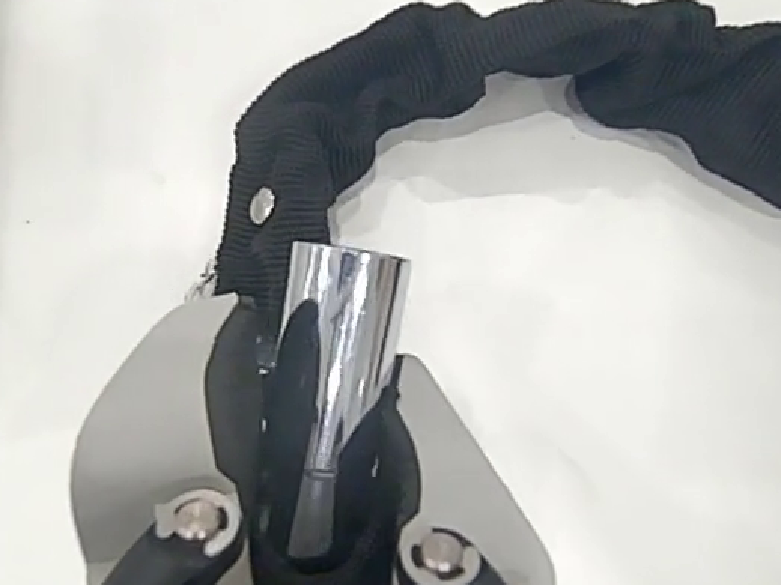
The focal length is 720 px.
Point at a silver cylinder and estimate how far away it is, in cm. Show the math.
Position in the image: (336, 360)
Edges: (299, 558), (354, 249)
Size in pixels = sqrt((354 - 299)^2 + (558 - 249)^2) = 314 px
Real size: about 4.8 cm
Distance = focal length * real size / size in pixels = 720 * 4.8 / 314 = 11.0 cm
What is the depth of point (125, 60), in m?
0.166
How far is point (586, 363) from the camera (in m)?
0.146
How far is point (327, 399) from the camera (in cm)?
10.7
